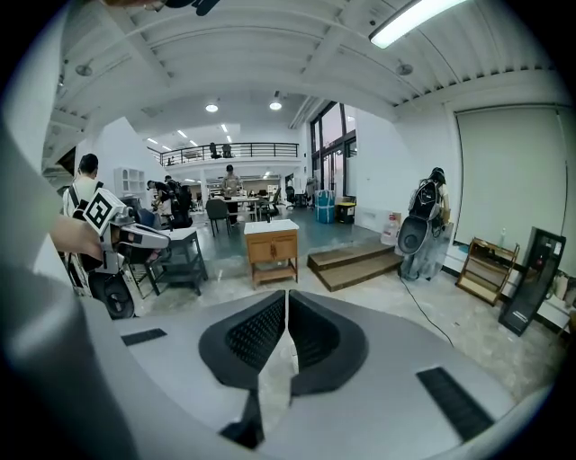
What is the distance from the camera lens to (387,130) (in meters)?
2.104

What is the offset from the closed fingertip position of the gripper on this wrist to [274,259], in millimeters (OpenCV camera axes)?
(-171, 317, 1414)

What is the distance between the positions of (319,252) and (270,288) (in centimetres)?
91.1

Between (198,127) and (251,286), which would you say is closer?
(251,286)

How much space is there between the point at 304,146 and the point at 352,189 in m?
3.542

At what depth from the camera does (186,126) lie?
473.7cm

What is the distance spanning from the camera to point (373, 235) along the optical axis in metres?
2.434

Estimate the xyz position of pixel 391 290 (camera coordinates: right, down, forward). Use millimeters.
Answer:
(1233, 786, 1359)

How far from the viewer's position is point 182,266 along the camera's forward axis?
1402 mm

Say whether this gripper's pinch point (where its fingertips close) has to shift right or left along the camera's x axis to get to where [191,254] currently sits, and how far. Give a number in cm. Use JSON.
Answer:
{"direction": "left", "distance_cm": 124.9}

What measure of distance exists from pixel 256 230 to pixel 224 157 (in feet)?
21.378

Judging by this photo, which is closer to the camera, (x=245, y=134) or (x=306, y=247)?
(x=306, y=247)

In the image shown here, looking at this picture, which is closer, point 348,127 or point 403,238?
point 403,238

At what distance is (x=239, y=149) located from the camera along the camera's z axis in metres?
6.030

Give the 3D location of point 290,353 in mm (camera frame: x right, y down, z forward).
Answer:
(-2, 973, 819)

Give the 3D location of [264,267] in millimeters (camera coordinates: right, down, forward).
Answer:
(-369, 568, 1843)

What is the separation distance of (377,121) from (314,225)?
112.88 inches

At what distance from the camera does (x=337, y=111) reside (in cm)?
383.2

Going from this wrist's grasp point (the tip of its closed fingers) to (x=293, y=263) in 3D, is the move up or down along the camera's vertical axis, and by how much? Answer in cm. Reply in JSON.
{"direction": "down", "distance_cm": 45.2}

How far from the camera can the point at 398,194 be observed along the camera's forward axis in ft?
7.215

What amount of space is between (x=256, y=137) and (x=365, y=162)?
218.65 inches

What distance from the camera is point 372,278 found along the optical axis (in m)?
1.632

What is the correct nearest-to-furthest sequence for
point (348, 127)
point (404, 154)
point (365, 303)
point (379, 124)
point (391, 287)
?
point (365, 303) → point (391, 287) → point (404, 154) → point (379, 124) → point (348, 127)

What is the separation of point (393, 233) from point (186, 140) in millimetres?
9541

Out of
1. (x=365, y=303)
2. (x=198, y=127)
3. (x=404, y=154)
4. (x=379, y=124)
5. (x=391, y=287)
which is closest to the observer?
(x=365, y=303)

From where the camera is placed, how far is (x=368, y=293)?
4.547 ft

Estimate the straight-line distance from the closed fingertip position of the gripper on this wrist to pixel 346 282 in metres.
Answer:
1.674
